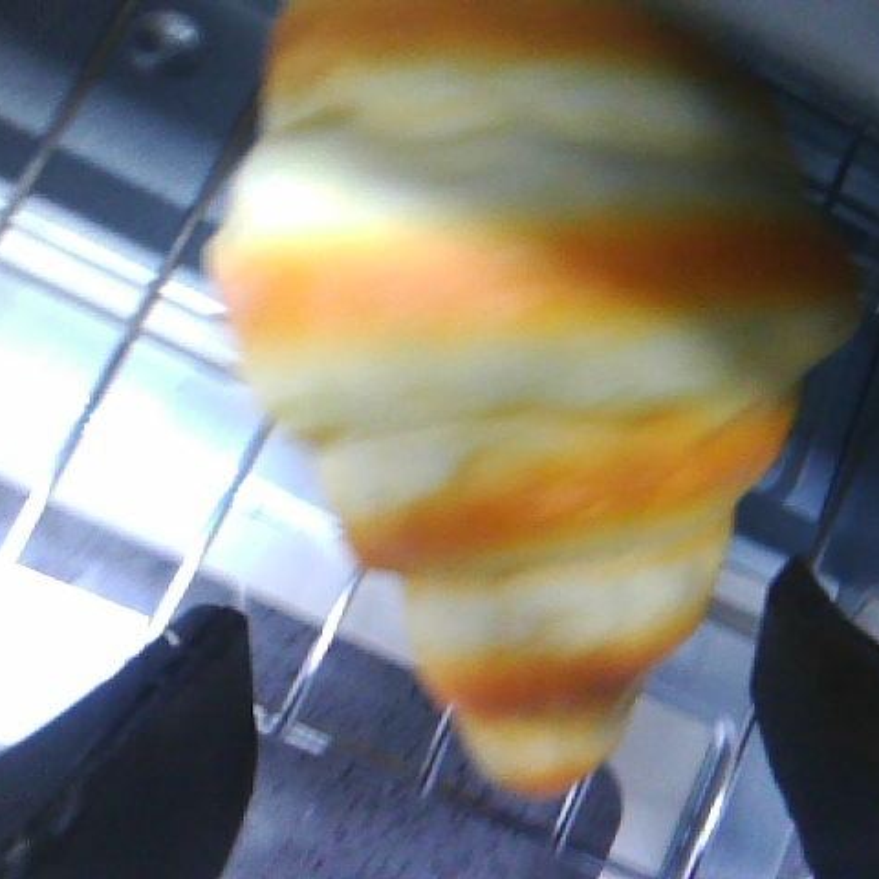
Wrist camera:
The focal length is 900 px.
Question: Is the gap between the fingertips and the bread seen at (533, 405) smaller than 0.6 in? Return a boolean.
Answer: false

